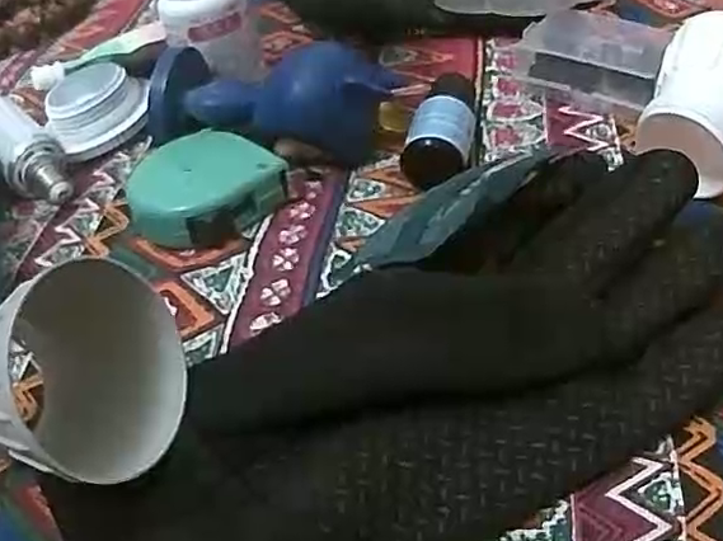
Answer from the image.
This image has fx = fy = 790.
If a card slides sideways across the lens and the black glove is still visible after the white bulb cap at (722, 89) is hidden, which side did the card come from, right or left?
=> right
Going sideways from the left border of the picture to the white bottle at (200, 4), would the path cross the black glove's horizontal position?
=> no
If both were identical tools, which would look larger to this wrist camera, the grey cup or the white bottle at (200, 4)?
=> the grey cup
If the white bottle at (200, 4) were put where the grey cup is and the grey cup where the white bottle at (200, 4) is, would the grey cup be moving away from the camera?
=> yes
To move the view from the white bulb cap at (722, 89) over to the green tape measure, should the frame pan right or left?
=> left
